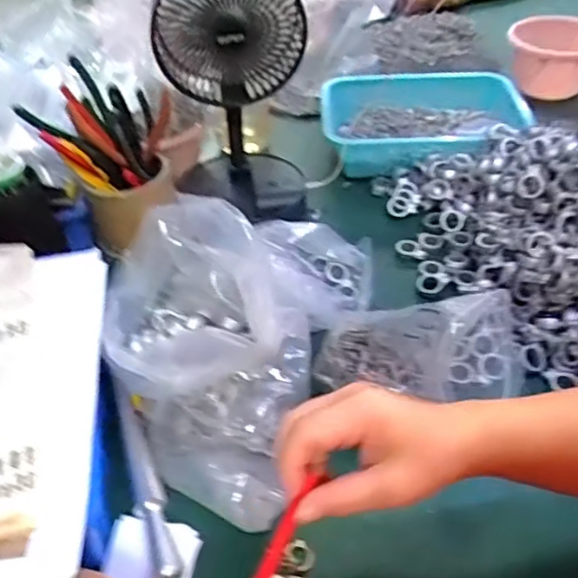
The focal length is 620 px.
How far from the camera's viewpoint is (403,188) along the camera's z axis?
0.738 m

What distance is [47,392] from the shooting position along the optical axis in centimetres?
45.2

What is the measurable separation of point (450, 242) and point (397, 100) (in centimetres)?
23.7

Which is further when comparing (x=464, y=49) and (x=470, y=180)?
(x=464, y=49)

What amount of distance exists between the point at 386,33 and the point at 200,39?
40.2 cm

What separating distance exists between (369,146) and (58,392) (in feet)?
1.499

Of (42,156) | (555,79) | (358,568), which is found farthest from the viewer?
(555,79)

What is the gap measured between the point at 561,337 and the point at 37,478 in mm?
447

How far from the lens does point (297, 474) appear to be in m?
0.350

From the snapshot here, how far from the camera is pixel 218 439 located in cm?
50.6

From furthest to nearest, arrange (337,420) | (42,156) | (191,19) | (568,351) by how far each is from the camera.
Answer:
(42,156), (191,19), (568,351), (337,420)

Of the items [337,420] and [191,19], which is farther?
[191,19]

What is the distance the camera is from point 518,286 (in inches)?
23.28

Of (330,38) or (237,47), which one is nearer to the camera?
(237,47)

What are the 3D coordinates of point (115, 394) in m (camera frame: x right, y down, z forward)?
(-0.145, 0.089, 0.519)

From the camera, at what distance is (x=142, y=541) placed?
44.8 centimetres

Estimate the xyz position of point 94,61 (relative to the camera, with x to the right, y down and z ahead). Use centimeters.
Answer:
(-26.2, -30.7, 83.2)

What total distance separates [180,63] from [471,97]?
37.3 cm

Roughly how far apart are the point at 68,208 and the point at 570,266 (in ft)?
1.659

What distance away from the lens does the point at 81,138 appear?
631 millimetres

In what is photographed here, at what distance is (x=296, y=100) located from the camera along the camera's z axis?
35.14 inches

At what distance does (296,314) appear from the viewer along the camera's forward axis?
505mm

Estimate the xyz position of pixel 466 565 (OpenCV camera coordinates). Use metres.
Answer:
(0.125, 0.195, 0.436)
